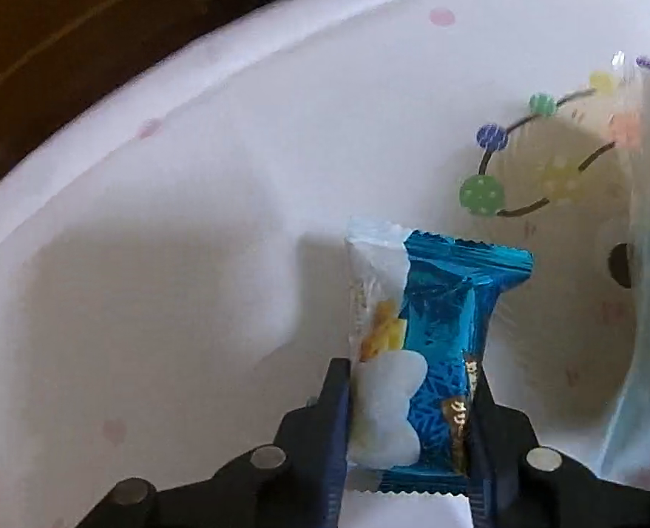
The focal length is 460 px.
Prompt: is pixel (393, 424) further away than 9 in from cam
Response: no

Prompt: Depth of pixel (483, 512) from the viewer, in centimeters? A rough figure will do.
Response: 7 cm

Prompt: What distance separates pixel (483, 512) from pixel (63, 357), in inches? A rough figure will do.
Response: 7 in

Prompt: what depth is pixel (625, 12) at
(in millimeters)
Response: 175 mm

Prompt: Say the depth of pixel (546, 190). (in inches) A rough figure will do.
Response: 6 in

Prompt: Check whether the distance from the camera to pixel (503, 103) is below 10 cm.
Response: no

